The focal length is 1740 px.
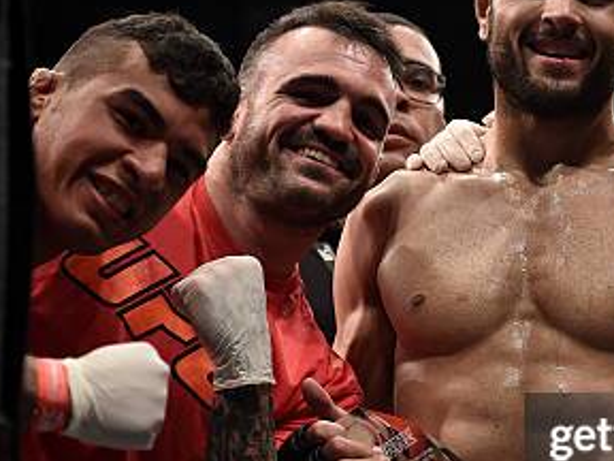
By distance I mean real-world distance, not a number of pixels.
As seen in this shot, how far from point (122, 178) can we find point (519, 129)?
67 cm

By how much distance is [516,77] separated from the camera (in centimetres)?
226

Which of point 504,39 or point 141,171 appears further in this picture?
point 504,39

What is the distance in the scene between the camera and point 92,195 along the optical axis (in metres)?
1.85

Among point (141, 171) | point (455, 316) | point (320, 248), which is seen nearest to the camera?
point (141, 171)

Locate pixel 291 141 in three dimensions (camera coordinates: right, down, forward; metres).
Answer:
(-0.02, -0.11, 2.24)

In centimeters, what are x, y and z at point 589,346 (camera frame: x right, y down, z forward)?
(35, 14, 215)

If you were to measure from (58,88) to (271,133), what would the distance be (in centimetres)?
39

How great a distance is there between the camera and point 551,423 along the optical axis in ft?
6.90

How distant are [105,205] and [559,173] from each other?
2.30 ft

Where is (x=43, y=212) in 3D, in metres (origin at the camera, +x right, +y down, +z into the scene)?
(-0.28, -0.02, 1.86)

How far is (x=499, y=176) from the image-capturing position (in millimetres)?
2314

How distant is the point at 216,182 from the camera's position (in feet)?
7.63

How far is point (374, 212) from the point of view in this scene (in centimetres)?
229

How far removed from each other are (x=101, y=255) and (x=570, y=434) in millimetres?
603

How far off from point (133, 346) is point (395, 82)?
0.87 metres

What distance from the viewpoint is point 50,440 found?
6.16 ft

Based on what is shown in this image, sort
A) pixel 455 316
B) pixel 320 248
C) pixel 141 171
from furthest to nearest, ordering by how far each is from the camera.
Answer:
pixel 320 248 > pixel 455 316 > pixel 141 171

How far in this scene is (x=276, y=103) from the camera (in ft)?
7.45

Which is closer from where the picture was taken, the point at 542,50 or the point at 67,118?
the point at 67,118

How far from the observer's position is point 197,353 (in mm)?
2079

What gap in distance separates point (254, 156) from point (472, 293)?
336 mm
